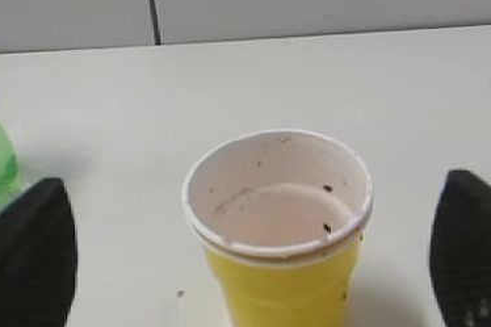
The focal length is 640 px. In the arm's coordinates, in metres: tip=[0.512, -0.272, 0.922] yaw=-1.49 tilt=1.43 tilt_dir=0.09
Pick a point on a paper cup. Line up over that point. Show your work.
Paper cup: at (278, 201)
Going straight down, the gripper lands: below the picture
Gap right in the picture ≈ 0.003 m
Gap up in the picture ≈ 0.123 m
Picture right, in the arm's axes = (cos(yaw), sin(yaw)) = (cos(-1.49), sin(-1.49)) = (0.081, -0.997)
Picture up, in the arm's axes = (-sin(yaw), cos(yaw)) = (0.997, 0.081)
Move = gap right · picture right + gap up · picture up = 0.003 · (0.081, -0.997) + 0.123 · (0.997, 0.081) = (0.123, 0.007) m
Target = tip + move = (0.512, -0.272) + (0.123, 0.007) = (0.635, -0.265) m
Length of the move = √(0.123² + 0.007²) = 0.123 m
Lined up before the move (within 0.02 m)? 0.123 ≥ 0.02, so no
